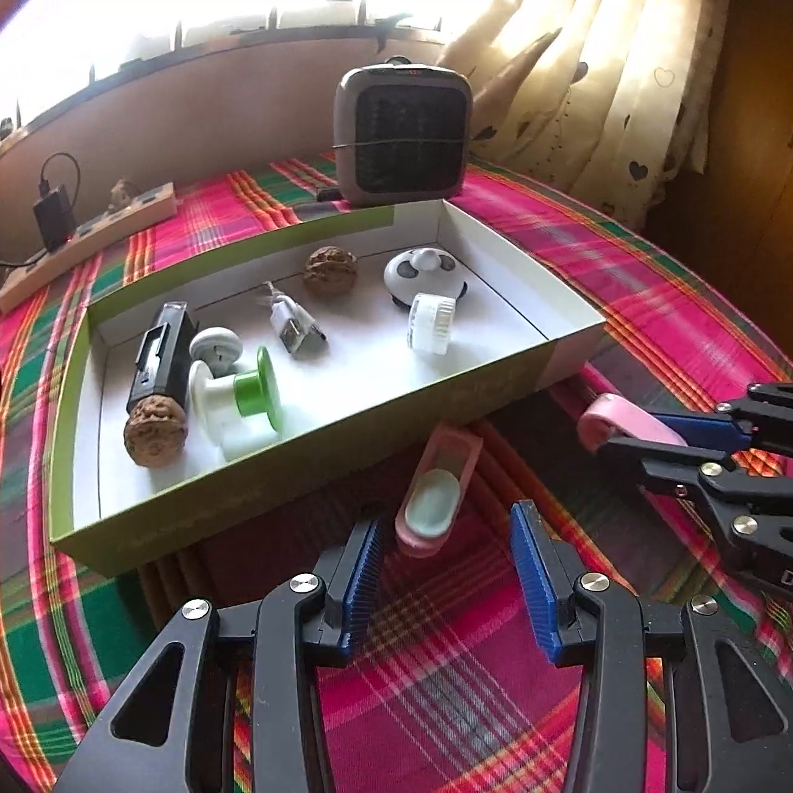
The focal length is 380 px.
- required jaw opening for the small white cap at [432, 312]: 0.018 m
- the plaid cloth at [452, 698] z-depth: 0.093 m
- shallower of the round white gadget at [218, 348] and the power strip at [157, 205]: The round white gadget
